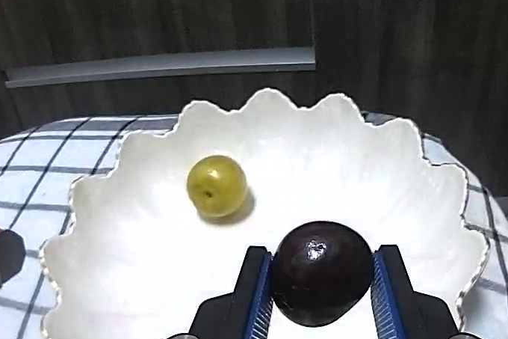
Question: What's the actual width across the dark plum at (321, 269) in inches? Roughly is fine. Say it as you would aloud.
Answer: One inch.

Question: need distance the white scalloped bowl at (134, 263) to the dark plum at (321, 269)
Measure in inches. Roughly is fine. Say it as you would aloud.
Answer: Ten inches.

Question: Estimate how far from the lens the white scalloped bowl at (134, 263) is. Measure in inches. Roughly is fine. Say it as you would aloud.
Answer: Thirteen inches.

